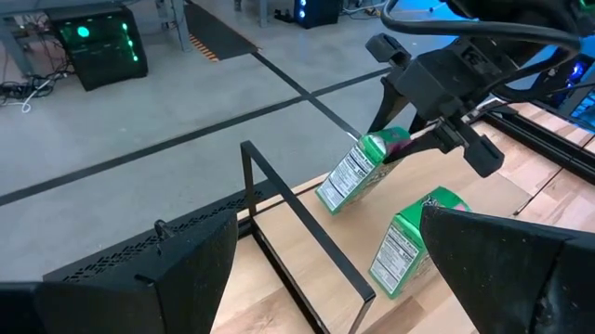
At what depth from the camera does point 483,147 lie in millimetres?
278

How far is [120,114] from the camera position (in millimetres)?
2034

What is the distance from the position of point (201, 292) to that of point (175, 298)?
1.3 cm

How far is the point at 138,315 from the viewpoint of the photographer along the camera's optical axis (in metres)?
0.055

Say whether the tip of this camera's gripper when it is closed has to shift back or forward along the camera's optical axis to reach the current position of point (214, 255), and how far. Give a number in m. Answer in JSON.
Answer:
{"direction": "back", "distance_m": 0.023}

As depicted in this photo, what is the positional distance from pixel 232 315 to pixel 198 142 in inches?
64.22

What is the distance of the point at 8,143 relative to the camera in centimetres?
177.7

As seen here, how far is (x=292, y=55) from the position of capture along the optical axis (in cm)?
283.0

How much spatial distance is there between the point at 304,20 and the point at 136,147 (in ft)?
7.518

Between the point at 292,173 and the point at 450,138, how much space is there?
143.4cm

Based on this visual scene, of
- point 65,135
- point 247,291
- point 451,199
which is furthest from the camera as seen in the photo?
point 65,135

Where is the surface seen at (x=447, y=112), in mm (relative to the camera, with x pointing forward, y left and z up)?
(244, -121, 47)

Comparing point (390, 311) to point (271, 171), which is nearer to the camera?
point (271, 171)

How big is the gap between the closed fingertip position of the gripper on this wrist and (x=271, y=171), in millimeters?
197

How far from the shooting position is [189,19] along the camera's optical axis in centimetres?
332.3

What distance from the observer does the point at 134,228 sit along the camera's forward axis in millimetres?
1405

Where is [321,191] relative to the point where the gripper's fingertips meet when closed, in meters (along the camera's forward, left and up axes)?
(0.298, -0.019, -0.010)

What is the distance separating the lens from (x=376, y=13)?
3806 mm

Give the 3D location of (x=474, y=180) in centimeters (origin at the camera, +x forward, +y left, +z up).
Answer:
(50.5, -29.5, -1.8)

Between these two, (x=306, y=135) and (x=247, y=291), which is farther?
(x=306, y=135)

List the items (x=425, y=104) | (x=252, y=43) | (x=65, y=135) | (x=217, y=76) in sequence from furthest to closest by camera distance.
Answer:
(x=252, y=43) → (x=217, y=76) → (x=65, y=135) → (x=425, y=104)

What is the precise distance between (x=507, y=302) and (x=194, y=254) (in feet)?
0.245

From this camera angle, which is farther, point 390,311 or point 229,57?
point 229,57

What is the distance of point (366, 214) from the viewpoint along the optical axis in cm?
44.6

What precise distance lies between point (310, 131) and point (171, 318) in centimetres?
196.7

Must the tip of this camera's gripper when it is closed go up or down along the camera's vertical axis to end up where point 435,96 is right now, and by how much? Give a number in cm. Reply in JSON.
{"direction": "up", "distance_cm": 7.9}

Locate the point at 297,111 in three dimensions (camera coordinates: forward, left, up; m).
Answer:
(2.169, 0.014, 0.419)
